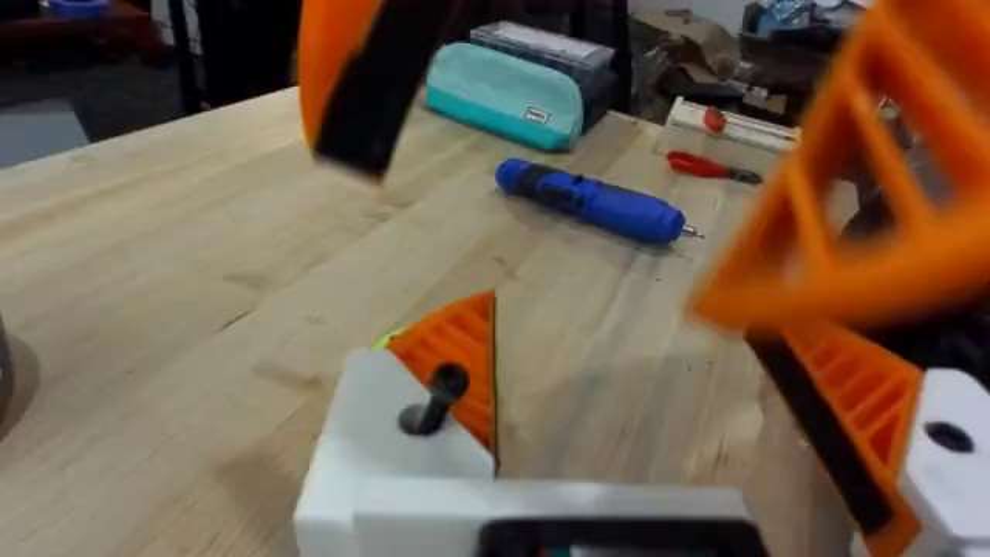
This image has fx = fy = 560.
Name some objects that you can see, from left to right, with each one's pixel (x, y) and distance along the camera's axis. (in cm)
- teal pencil case: [535, 105]; 73.6 cm
- blue electric screwdriver: [634, 215]; 56.1 cm
- red pliers: [681, 161]; 75.9 cm

